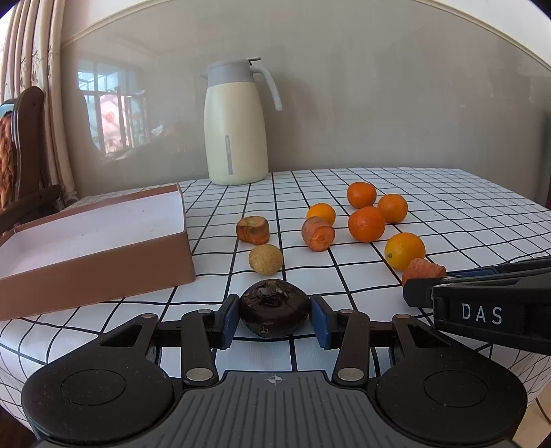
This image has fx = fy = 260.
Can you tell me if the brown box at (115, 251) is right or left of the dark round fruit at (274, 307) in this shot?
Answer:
left
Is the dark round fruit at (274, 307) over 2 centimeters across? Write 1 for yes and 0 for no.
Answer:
1
